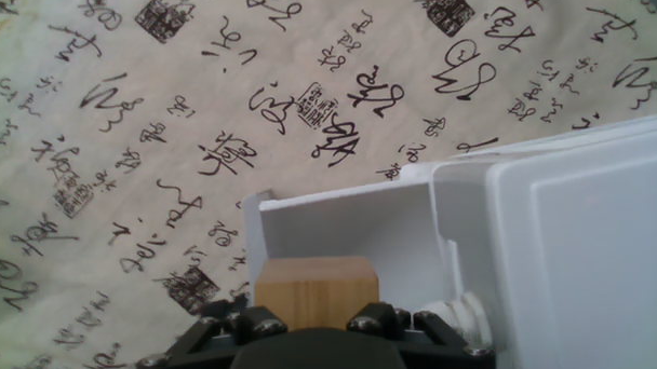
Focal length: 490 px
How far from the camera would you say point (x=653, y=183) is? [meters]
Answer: Close to 0.231 meters.
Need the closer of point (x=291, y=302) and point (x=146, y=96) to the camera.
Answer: It looks like point (x=291, y=302) is nearer.
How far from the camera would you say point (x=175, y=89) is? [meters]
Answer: 0.387 meters, roughly.
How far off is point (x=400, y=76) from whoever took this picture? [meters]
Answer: Its depth is about 0.397 meters.
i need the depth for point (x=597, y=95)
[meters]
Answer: The depth is 0.409 meters.
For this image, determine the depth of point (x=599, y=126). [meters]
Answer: I'd say 0.409 meters.
